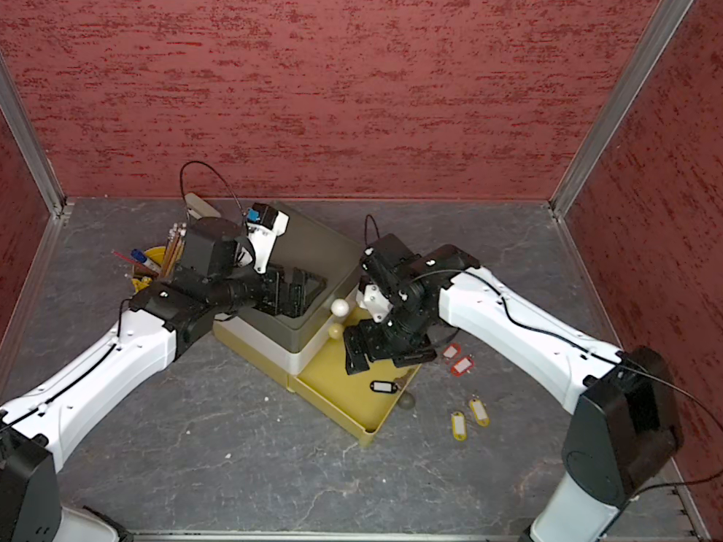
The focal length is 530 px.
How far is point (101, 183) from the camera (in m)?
1.24
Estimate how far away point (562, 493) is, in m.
0.58
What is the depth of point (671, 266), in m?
0.92
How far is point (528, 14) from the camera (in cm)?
92.5
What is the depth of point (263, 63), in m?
1.00
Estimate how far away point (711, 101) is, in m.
0.84
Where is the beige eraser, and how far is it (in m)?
(193, 204), 1.184 m
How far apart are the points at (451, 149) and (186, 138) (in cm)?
58.1
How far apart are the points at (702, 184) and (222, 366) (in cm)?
86.0
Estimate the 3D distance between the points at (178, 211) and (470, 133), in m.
0.66
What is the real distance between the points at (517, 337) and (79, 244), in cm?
93.5
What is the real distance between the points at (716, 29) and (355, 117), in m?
0.60
